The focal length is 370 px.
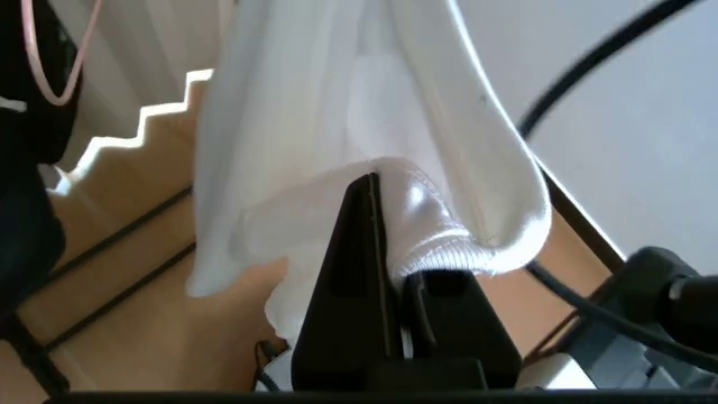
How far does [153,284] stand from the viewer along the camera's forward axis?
110.2 centimetres

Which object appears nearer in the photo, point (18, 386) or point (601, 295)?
point (601, 295)

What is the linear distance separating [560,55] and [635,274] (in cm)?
97.2

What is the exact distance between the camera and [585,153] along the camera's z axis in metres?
1.260

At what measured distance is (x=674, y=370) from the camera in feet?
1.224

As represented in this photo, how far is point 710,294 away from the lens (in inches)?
13.56

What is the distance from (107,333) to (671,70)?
1691 mm

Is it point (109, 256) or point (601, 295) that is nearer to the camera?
point (601, 295)

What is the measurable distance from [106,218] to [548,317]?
5.006ft

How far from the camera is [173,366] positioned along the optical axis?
3.456ft

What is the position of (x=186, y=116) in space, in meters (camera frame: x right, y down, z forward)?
(-0.584, -0.302, 1.282)

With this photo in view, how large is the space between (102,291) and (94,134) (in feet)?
1.618

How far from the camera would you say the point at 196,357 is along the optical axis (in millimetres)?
1072

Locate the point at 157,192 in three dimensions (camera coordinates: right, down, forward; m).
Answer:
(-0.630, -0.031, 1.175)

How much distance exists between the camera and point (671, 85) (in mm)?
955

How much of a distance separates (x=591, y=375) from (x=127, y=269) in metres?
1.168

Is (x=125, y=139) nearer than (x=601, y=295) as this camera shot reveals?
No

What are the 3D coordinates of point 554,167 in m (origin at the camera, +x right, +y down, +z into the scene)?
(0.771, -0.132, 1.391)

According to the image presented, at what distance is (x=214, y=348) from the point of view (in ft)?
3.573

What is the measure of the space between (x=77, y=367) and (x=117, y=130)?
28.56 inches

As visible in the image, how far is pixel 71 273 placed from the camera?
3.439 ft
